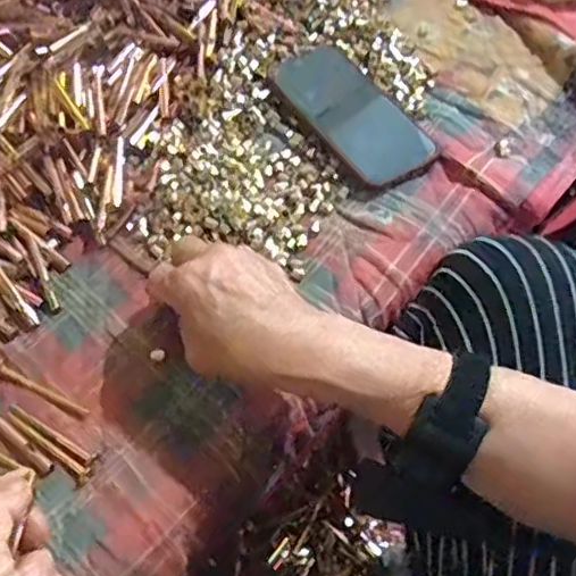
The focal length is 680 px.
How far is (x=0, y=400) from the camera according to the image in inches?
17.17

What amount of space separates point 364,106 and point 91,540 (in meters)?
0.39

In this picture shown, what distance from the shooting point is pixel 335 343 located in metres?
0.37

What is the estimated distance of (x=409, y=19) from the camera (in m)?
0.67

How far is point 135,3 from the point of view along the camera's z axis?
590 mm

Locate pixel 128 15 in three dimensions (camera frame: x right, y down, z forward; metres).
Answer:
(-0.137, -0.235, 0.589)

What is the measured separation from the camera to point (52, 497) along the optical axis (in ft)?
1.32

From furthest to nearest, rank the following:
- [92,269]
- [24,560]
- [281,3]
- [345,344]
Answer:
[281,3], [92,269], [345,344], [24,560]

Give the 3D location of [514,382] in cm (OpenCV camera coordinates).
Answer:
(12.1, 5.1, 36.1)

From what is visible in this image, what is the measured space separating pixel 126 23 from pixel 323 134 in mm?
200

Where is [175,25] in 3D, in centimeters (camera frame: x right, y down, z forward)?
(-9.6, -22.4, 58.1)

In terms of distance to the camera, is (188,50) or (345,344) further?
(188,50)

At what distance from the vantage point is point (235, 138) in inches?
21.99

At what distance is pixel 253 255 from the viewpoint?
1.348ft

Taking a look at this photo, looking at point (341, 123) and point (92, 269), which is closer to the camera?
point (92, 269)

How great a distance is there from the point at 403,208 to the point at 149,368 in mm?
227

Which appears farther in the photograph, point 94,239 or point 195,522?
point 94,239

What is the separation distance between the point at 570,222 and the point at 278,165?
2.212ft

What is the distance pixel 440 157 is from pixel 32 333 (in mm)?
337

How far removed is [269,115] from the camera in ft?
1.89

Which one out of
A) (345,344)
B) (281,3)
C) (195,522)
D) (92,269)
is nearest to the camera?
(345,344)

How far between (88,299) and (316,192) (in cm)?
19.0

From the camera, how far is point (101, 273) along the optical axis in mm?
493
